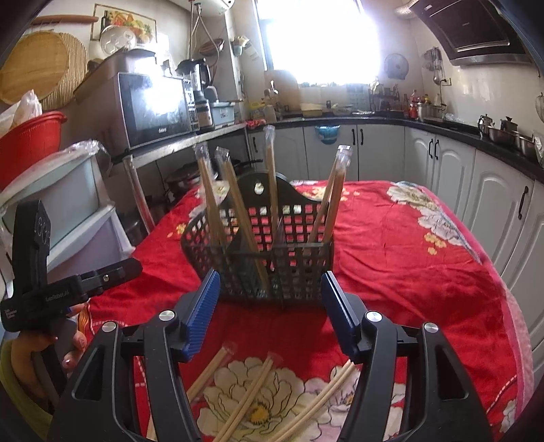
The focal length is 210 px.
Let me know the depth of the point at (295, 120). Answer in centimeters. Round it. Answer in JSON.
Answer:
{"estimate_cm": 143}
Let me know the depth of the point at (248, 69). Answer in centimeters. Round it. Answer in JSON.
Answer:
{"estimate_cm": 167}
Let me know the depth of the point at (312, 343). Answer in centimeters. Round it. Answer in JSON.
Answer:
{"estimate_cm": 21}
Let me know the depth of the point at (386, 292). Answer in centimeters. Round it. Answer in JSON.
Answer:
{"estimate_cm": 23}
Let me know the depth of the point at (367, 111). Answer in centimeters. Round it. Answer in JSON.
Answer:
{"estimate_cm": 164}
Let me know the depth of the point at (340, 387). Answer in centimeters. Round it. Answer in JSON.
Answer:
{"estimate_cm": 15}
